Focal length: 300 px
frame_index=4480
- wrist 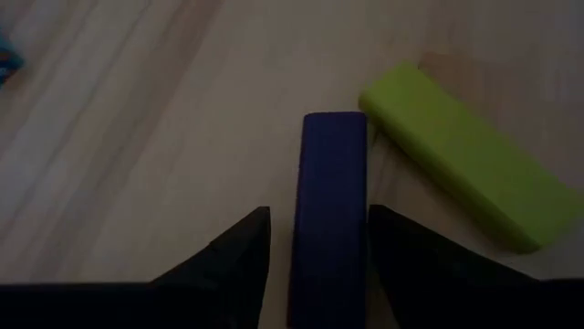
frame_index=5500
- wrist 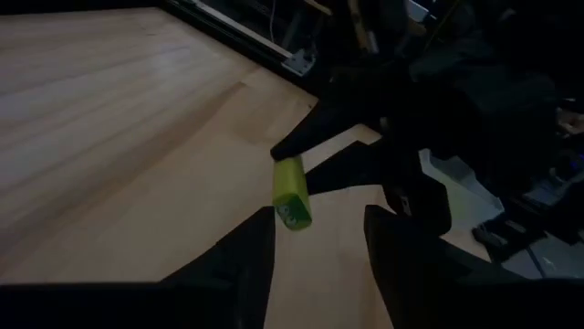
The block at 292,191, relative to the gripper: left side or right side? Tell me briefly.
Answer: Left for the block at 292,191.
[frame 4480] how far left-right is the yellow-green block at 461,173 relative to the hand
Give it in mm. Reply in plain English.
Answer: Roughly 44 millimeters to the right for the yellow-green block at 461,173.
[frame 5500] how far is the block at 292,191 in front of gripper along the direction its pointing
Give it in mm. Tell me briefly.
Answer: 44 millimeters more.
